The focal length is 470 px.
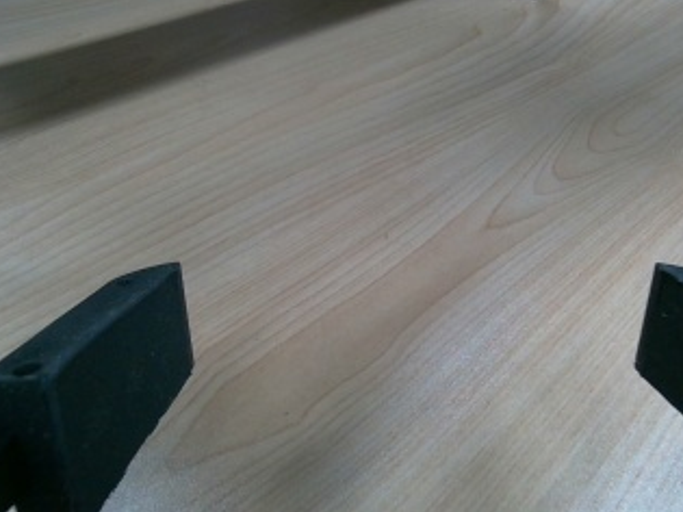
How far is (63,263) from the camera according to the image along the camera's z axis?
0.219 metres

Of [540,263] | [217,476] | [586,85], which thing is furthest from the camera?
[586,85]

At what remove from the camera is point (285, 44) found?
363 mm

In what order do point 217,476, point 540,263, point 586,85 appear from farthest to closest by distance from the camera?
1. point 586,85
2. point 540,263
3. point 217,476

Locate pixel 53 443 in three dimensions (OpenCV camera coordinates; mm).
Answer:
(-36, 23, 60)

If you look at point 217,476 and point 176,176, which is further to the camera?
point 176,176

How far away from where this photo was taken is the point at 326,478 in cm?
16.1

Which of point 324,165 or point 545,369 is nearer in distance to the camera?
point 545,369

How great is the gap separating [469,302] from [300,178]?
114 millimetres

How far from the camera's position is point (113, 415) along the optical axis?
0.071 meters

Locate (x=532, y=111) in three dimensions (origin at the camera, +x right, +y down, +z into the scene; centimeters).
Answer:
(12.8, -9.7, 30.8)

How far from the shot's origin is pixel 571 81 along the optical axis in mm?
336

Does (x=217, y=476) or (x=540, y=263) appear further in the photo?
(x=540, y=263)

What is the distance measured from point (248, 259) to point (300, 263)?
25 millimetres

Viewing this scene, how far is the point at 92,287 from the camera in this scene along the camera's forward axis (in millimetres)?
211

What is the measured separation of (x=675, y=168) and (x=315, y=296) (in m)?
0.232

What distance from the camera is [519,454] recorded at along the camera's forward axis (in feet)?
0.546

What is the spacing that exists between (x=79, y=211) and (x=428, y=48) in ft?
0.891

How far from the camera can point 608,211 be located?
248 millimetres

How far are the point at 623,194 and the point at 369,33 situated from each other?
0.233 metres

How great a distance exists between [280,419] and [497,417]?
0.081 m

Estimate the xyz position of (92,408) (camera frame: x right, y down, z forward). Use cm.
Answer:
(-3.4, 2.1, 6.6)

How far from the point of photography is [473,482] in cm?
16.0
